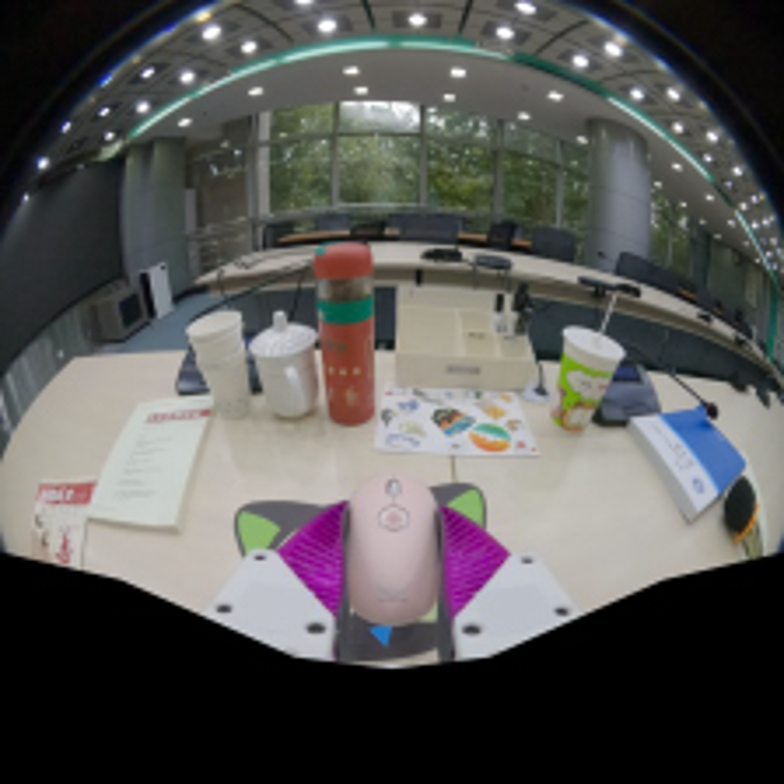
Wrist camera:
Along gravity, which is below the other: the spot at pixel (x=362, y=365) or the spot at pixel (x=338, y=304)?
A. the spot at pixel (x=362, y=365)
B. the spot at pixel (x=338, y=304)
A. the spot at pixel (x=362, y=365)
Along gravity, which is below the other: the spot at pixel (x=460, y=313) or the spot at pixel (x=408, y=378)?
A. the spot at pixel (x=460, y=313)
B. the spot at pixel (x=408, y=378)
B. the spot at pixel (x=408, y=378)
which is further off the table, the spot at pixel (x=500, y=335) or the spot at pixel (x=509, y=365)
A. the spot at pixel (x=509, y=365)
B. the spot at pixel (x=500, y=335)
B. the spot at pixel (x=500, y=335)
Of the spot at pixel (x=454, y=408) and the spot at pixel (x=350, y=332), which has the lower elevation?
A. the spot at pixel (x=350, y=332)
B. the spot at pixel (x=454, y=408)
B. the spot at pixel (x=454, y=408)
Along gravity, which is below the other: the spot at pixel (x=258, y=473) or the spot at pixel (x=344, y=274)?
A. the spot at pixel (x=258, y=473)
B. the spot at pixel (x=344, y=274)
A. the spot at pixel (x=258, y=473)
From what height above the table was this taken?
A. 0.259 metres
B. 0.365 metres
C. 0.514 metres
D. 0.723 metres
A. 0.259 metres
